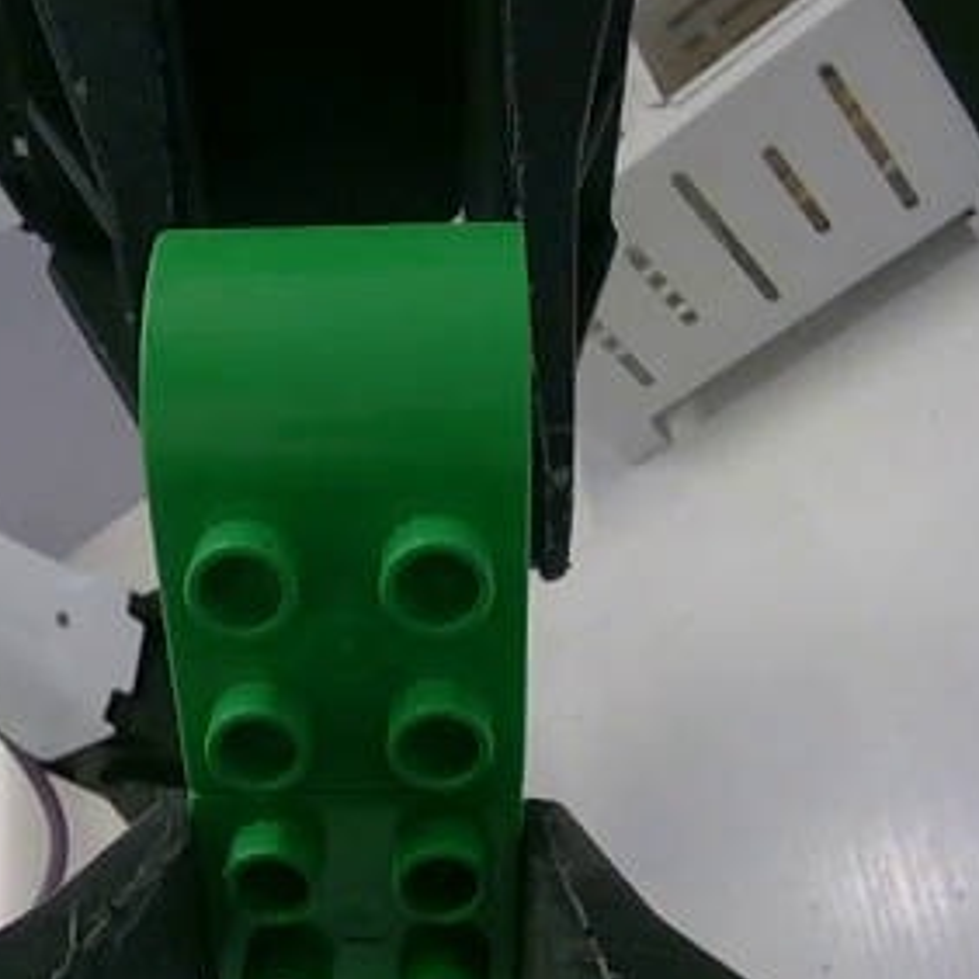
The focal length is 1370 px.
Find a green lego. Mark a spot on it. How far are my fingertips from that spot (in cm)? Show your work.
Where the fingertips would meet: at (366, 821), depth: about 14.9 cm
Green lego: at (331, 373), depth: about 11.2 cm
Forward = object depth - fingertip depth = 11.2 - 14.9 = -3.7 cm
Right of the fingertips: about -0.2 cm
Down from the fingertips: about -4.1 cm
Total distance = sqrt(forward^2 + right^2 + down^2) = sqrt((-3.7)^2 + (-0.2)^2 + (-4.1)^2) = 5.5 cm
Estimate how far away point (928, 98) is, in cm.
49.2
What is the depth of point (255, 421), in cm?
11.2
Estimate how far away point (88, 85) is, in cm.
14.3
